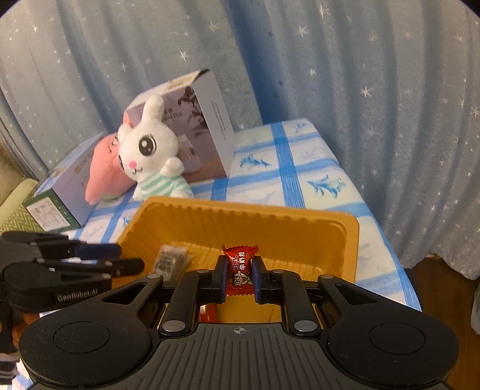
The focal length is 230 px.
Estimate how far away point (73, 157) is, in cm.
46.0
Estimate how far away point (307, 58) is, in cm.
40.3
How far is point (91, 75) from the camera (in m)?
0.55
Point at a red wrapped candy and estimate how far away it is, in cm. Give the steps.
Position in the image: (240, 263)
Endpoints: (240, 245), (240, 295)
Apparent span = 295 - 245 = 50 px
True span ~ 3.1 cm
Depth = focal length * true span / apparent span = 230 * 3.1 / 50 = 14.3 cm
